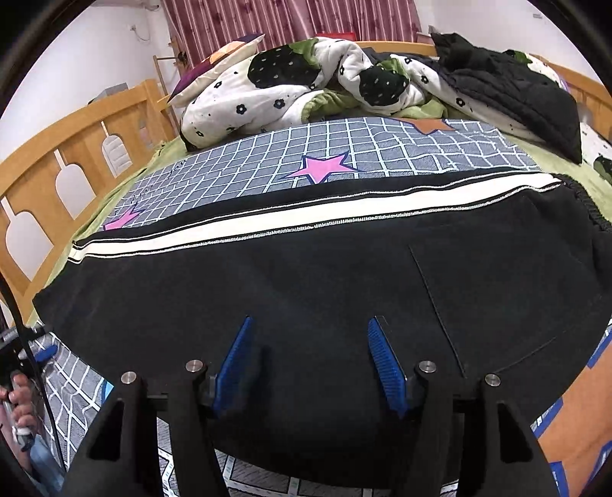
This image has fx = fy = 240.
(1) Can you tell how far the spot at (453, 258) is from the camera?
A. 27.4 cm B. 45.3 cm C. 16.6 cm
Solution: C
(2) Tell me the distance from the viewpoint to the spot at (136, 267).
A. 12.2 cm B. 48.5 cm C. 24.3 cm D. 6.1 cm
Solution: C
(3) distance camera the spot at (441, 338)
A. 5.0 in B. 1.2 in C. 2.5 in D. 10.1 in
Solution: A
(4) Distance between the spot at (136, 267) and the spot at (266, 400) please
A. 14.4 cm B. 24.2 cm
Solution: B
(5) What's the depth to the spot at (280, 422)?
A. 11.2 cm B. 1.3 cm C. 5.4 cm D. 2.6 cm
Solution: A
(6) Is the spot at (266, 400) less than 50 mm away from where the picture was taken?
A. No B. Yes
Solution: A
